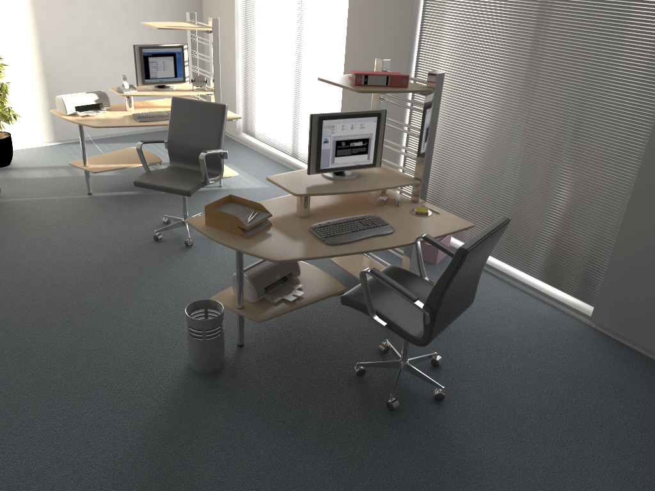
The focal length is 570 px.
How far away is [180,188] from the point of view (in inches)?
167

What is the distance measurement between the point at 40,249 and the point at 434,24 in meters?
3.51

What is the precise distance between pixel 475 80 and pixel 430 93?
1006mm

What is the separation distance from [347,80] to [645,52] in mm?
1728

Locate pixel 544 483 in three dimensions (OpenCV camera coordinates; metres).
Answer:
(1.02, 1.12, 2.66)

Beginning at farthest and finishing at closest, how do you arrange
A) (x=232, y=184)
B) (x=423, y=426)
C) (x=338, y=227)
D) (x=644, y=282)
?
(x=232, y=184), (x=644, y=282), (x=338, y=227), (x=423, y=426)

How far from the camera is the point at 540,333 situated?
376 cm

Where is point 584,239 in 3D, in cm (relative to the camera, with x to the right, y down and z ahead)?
(175, -4, 386)

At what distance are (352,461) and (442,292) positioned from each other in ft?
3.02

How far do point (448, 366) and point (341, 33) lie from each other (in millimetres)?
3344

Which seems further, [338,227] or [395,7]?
[395,7]

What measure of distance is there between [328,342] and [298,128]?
3.27 m

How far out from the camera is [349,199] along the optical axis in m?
3.71

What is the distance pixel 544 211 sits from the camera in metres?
4.05

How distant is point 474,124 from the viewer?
4.35 m

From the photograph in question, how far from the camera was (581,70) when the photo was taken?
360 centimetres

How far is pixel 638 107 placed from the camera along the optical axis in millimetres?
3389

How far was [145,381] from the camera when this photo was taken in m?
3.12

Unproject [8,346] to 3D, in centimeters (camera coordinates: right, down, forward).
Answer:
(-187, 59, 332)

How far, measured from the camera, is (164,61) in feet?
17.7

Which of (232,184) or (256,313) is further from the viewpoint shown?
(232,184)

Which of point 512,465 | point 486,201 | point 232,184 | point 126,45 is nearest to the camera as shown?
point 512,465

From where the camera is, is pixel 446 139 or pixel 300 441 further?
pixel 446 139
